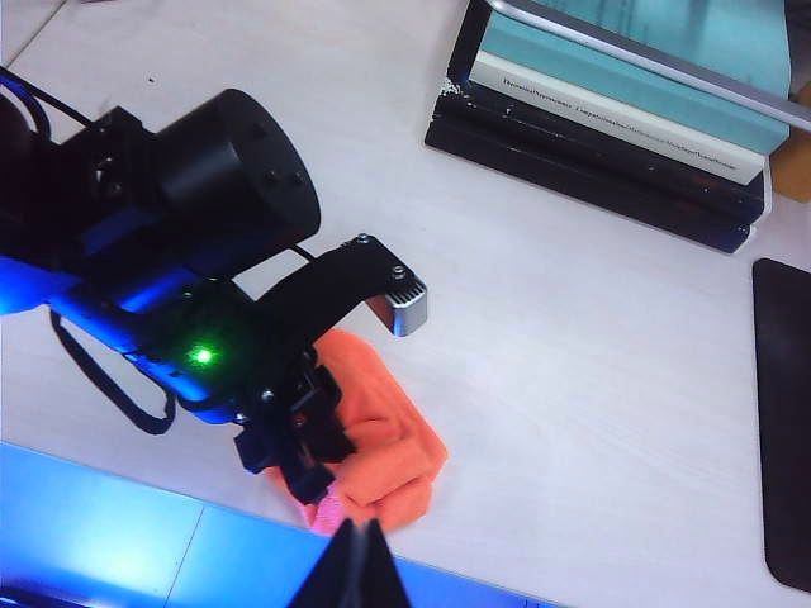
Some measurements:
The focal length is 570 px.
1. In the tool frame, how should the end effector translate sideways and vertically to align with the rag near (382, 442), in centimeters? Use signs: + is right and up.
-1.4, -17.5
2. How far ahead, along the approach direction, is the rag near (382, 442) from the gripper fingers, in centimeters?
19.2
